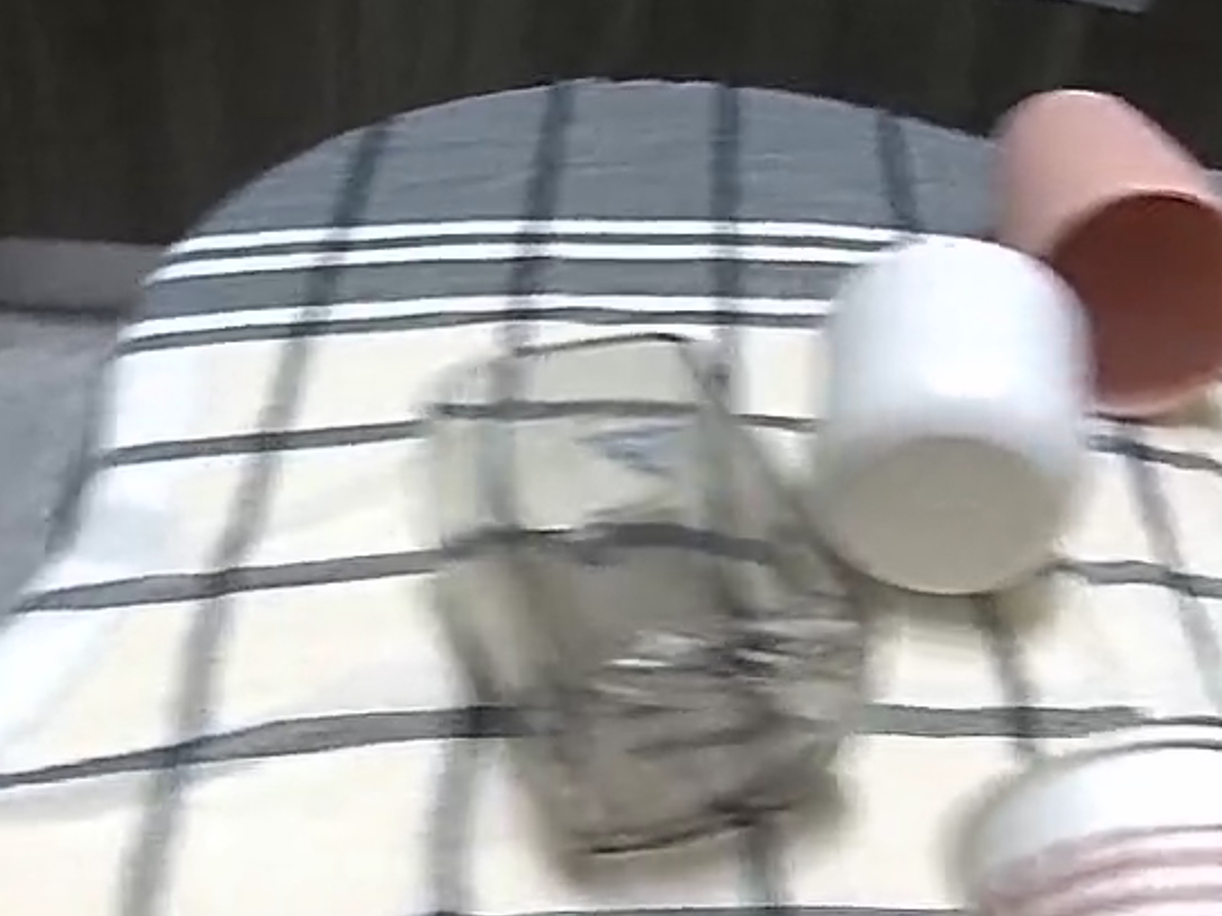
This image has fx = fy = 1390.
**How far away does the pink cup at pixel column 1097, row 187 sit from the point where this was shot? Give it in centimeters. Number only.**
36.1

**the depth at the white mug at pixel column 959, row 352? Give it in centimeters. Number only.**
30.1

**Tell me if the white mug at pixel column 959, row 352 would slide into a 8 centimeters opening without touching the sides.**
yep

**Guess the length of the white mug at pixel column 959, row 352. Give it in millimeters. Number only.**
85

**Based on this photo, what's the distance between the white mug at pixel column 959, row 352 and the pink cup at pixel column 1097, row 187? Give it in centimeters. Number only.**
9.6

